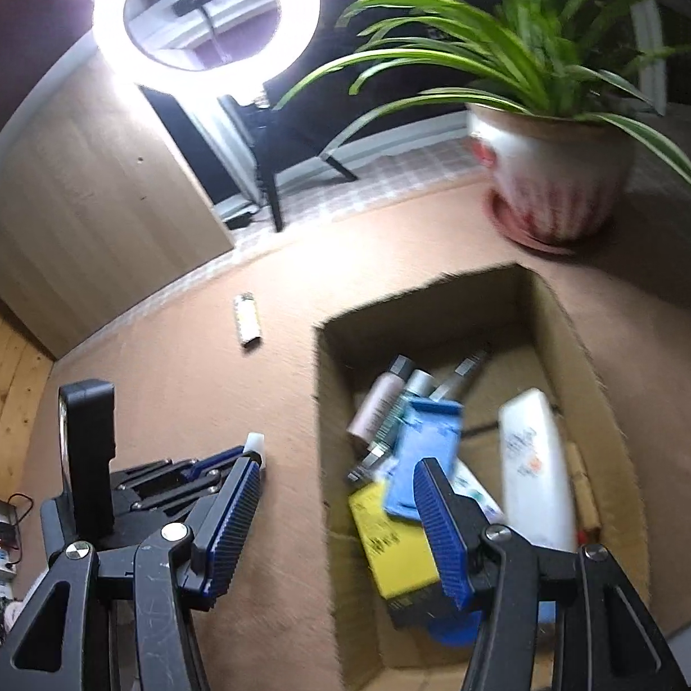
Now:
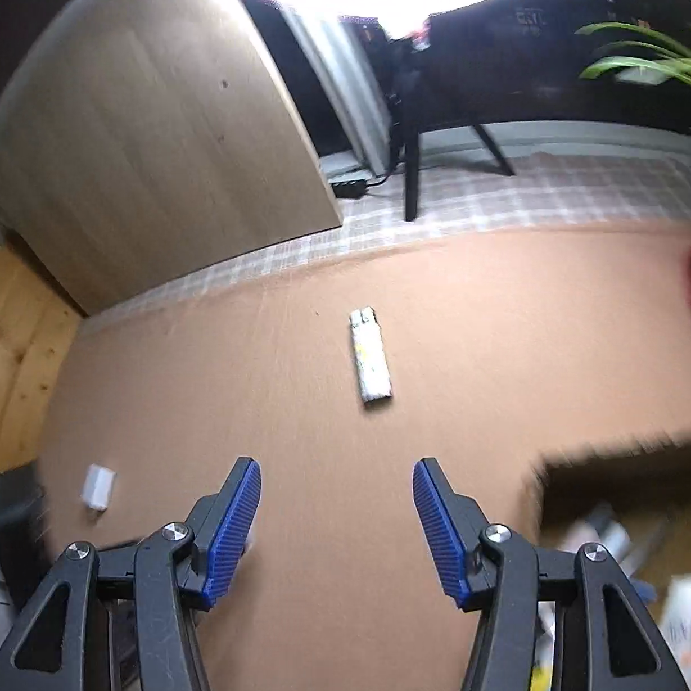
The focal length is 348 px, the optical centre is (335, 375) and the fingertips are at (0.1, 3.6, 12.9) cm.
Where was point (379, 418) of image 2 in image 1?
[253, 355]
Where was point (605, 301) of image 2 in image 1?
[413, 241]
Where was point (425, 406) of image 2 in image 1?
[282, 341]
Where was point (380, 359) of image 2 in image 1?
[253, 319]
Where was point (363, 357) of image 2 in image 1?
[241, 321]
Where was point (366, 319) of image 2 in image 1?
[244, 298]
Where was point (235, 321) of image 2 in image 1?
[166, 327]
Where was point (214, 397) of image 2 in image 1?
[153, 380]
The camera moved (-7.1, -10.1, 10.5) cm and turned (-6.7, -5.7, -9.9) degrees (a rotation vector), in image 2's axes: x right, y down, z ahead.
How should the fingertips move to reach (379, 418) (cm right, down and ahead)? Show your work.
Match in image 1: (253, 355)
Lens distortion: small
Corrected for the turn = (253, 355) rotated by (6.7, 5.7, 9.9) degrees = (296, 304)
Shift in y = 304 - 418 = -114 px
Pixels from centre = 304 - 375 = -71 px
Depth = (focal length · move down - pixels from centre · move ahead) / shift = (348 · (-10.1) - (-71) · 10.5) / (-114) = (-3514.8 - (-745.5)) / (-114) = -2769.3 / (-114) = 24.3 cm
Right of the camera = (x - centre x) · depth / focal length = (379 - 335) · 24.3 / 348 = 3.1 cm
Down from the camera = (y - centre y) · depth / focal length = (418 - 375) · 24.3 / 348 = 3.0 cm
Offset = (right, down, depth) - fingertips = (3.1, 3.0, 24.3) - (0.1, 3.6, 12.9) = (3.0, -0.6, 11.4) cm
Between the fingers? no
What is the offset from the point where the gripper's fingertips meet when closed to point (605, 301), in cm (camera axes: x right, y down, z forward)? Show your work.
Match in image 1: (413, 241)
Lens distortion: too large to triangulate
Depth by eye ≈ 20.5 cm
Right of the camera ≈ 21.0 cm
Down from the camera ≈ -5.7 cm
Offset = (right, down, depth) - fingertips = (21.0, -5.7, 20.5) - (0.1, 3.6, 12.9) = (20.9, -9.3, 7.6) cm
Between the fingers? no
